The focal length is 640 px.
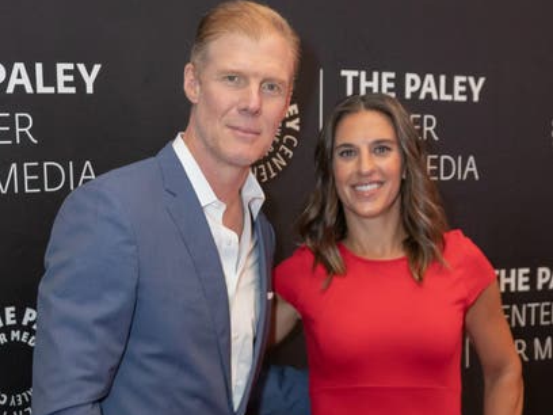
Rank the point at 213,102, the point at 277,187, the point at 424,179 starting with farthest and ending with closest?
the point at 277,187 > the point at 424,179 > the point at 213,102

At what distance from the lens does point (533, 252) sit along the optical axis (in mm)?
2460

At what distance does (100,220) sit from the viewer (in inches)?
45.4

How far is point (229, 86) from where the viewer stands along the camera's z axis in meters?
1.27

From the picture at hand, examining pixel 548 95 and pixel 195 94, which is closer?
pixel 195 94

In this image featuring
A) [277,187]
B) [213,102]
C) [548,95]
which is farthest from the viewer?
[548,95]

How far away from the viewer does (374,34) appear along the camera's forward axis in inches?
84.0

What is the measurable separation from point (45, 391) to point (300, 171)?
1150mm

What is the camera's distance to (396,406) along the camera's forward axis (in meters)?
1.55

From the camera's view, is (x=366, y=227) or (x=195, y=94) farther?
(x=366, y=227)

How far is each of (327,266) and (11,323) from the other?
0.89 metres

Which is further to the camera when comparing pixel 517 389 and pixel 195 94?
pixel 517 389

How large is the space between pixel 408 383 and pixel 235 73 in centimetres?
84

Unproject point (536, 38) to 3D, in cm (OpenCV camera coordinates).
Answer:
(93, -61, 240)

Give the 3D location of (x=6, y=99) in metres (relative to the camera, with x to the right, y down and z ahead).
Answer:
(-0.73, -0.29, 1.68)

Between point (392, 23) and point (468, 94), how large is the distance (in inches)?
15.2

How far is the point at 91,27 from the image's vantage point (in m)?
1.75

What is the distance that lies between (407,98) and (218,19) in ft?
3.51

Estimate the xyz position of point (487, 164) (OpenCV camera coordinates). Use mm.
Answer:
(748, -152, 2353)

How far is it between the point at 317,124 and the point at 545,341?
49.4 inches

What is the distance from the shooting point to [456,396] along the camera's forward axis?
64.0 inches

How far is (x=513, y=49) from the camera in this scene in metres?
2.36

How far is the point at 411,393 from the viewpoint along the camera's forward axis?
61.4 inches
